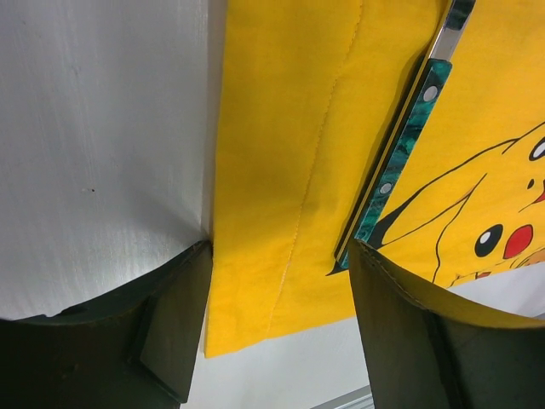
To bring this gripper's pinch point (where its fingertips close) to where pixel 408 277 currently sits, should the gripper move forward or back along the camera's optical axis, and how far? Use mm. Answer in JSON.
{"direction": "back", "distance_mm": 51}

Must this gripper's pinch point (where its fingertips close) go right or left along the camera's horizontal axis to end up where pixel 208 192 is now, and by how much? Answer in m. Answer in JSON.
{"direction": "left", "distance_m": 0.028}

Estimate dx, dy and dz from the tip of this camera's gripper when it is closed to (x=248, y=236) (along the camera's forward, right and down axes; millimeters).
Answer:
(2, -14, -5)

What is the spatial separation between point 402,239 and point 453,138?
0.070m

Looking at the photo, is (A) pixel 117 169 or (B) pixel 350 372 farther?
(B) pixel 350 372

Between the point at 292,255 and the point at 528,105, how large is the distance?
14.7 cm

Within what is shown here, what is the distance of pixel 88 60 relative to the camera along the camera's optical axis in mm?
88

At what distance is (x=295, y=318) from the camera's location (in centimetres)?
21.6

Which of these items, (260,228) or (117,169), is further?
(260,228)

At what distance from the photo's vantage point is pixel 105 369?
0.062 meters

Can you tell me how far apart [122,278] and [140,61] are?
8.9 cm

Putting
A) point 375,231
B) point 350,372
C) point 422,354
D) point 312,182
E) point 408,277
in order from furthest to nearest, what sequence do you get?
point 350,372 > point 375,231 > point 312,182 > point 408,277 > point 422,354

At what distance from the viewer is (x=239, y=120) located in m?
0.115

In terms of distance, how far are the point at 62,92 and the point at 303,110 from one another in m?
0.076

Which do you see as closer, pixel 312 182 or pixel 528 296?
pixel 312 182

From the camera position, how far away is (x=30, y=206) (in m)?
0.106

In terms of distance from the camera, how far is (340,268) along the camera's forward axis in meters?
0.199

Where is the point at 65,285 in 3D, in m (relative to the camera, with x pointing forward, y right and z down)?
(0.131, -0.084, 0.032)

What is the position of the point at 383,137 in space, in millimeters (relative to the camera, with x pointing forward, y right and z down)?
(147, 47, -30)

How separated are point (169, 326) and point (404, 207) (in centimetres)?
14.2

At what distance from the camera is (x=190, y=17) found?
91mm

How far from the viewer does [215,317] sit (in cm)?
17.9

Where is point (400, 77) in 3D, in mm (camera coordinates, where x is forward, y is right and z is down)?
(129, 48, -50)

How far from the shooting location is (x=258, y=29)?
9.9 cm

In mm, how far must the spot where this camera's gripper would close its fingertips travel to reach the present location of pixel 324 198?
31

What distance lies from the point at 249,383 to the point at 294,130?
214 mm

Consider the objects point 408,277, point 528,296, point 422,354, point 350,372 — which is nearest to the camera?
point 422,354
